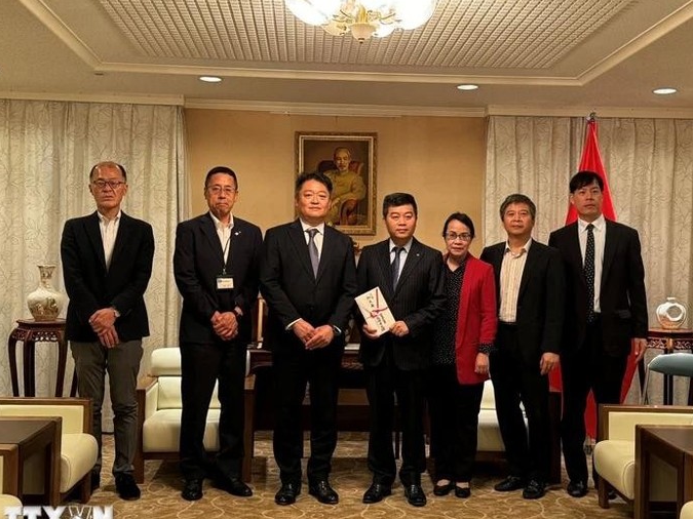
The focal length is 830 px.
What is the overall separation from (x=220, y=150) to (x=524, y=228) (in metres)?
3.25

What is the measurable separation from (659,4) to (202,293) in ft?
8.76

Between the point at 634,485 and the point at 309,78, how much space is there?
3.38 meters

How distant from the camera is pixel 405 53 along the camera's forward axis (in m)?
5.14

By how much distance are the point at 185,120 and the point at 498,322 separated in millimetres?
3475

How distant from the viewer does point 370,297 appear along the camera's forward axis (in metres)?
4.14

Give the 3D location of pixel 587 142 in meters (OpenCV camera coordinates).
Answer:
(1.84, -0.90, 6.35)

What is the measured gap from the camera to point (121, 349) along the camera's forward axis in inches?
168

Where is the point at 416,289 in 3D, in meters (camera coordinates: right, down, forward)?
(0.35, 0.15, 4.18)

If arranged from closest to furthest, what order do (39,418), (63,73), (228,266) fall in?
(39,418), (228,266), (63,73)

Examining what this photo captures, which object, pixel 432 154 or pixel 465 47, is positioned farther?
pixel 432 154

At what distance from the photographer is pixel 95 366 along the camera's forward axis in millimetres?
4314

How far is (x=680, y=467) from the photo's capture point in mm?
3201

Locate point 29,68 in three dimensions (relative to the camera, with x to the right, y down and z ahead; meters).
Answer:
(-2.10, -1.27, 5.54)

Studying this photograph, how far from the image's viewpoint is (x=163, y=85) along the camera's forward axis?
6101 mm

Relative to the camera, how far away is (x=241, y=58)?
5336mm

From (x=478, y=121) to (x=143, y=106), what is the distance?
2.70 meters

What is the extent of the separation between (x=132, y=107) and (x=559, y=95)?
3.25 meters

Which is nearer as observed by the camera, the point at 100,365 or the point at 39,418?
the point at 39,418

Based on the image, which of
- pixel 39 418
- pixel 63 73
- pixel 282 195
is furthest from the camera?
pixel 282 195

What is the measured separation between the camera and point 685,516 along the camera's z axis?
303 centimetres

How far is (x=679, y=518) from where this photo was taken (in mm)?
3145

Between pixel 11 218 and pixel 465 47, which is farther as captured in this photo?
pixel 11 218
